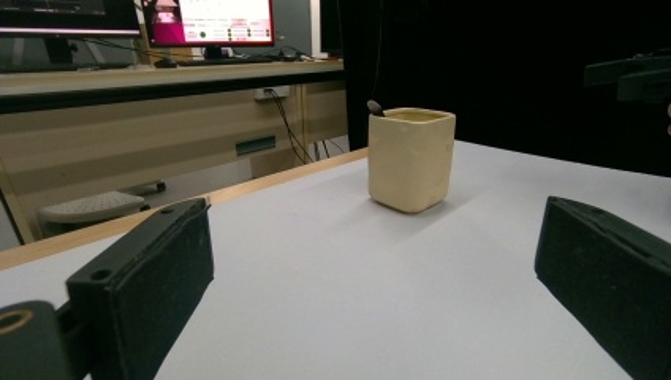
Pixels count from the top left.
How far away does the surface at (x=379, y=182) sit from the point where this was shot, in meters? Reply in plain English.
The picture puts the surface at (x=379, y=182) at a depth of 0.41 m.
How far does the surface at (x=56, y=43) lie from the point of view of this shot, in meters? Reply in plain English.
The depth of the surface at (x=56, y=43) is 1.42 m.
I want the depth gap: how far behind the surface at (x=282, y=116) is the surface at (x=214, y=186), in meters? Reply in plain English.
Taking the surface at (x=282, y=116) as the reference, the surface at (x=214, y=186) is farther away by 0.46 m.
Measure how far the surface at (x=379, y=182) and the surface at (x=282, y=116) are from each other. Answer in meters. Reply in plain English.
The direct distance between the surface at (x=379, y=182) and the surface at (x=282, y=116) works out to 1.34 m.
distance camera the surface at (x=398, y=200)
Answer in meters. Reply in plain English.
In this image, the depth of the surface at (x=398, y=200) is roughly 0.40 m.
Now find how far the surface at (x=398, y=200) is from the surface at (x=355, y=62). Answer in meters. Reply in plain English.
Measured in 3D, the distance from the surface at (x=355, y=62) to the surface at (x=398, y=200) is 1.25 m.
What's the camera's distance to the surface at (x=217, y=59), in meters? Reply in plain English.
The distance from the camera to the surface at (x=217, y=59) is 1.71 m.
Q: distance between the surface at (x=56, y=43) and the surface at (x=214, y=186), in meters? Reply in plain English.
The distance from the surface at (x=56, y=43) to the surface at (x=214, y=186) is 1.01 m.
